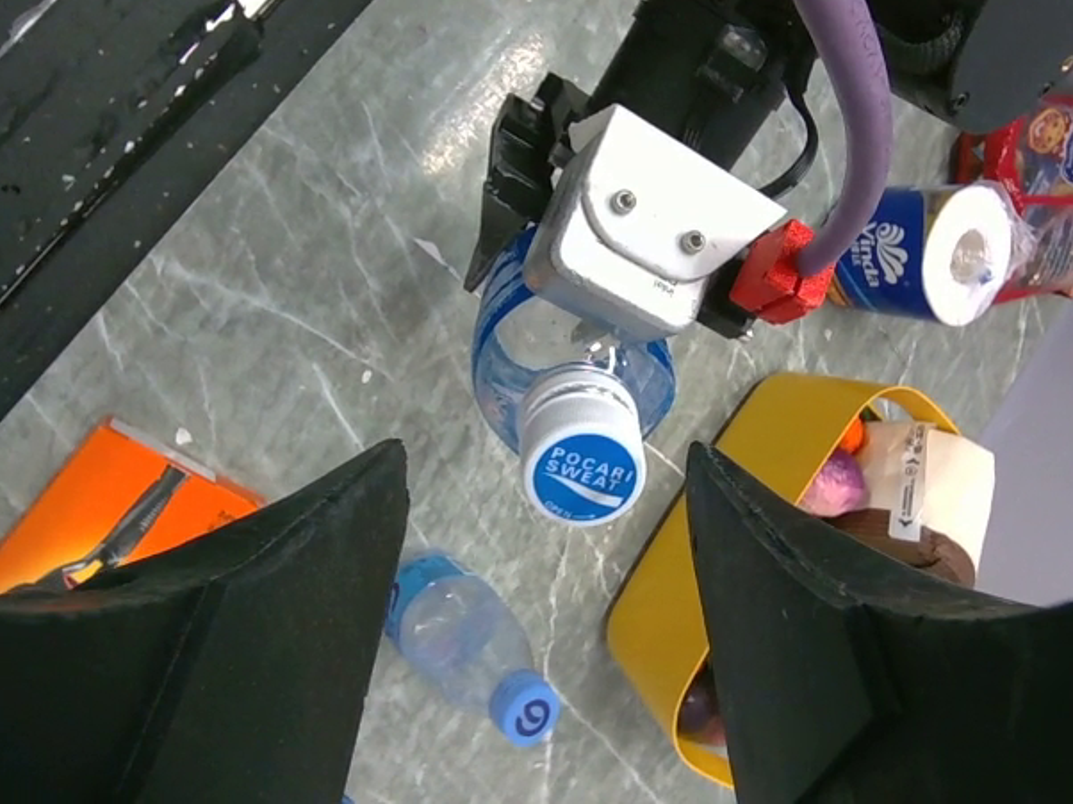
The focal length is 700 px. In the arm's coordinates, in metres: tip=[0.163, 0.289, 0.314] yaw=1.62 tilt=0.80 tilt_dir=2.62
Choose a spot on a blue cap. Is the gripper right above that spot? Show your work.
Blue cap: pixel (526, 705)
Where the gripper would land: (526, 446)
Offset right in the image ≈ 0.058 m
Offset up in the image ≈ -0.185 m
Image right, in the arm's axes = (cos(yaw), sin(yaw)) = (cos(1.62), sin(1.62)) = (-0.049, 0.999)
Image up, in the arm's axes = (-sin(yaw), cos(yaw)) = (-0.999, -0.049)
Move = offset right × image right + offset up × image up = 0.058 × (-0.049, 0.999) + (-0.185) × (-0.999, -0.049) = (0.182, 0.067) m
Goal = tip + move = (0.163, 0.289) + (0.182, 0.067) = (0.345, 0.356) m
Length of the move = √(0.182² + 0.067²) = 0.194 m
Lined up (within 0.02 m)? 0.194 ≥ 0.02, so no
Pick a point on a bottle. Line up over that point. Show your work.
Bottle: pixel (451, 626)
Where the gripper would land: (526, 446)
Offset right in the image ≈ 0.044 m (as if seen from straight overhead; perspective puts the point's pixel left of the landing spot)
Offset up in the image ≈ -0.177 m
Image right, in the arm's axes = (cos(yaw), sin(yaw)) = (cos(1.62), sin(1.62)) = (-0.049, 0.999)
Image up, in the arm's axes = (-sin(yaw), cos(yaw)) = (-0.999, -0.049)
Move = offset right × image right + offset up × image up = 0.044 × (-0.049, 0.999) + (-0.177) × (-0.999, -0.049) = (0.175, 0.053) m
Goal = tip + move = (0.163, 0.289) + (0.175, 0.053) = (0.338, 0.342) m
Length of the move = √(0.175² + 0.053²) = 0.183 m
Lined up already (within 0.02 m)? 0.183 ≥ 0.02, so no
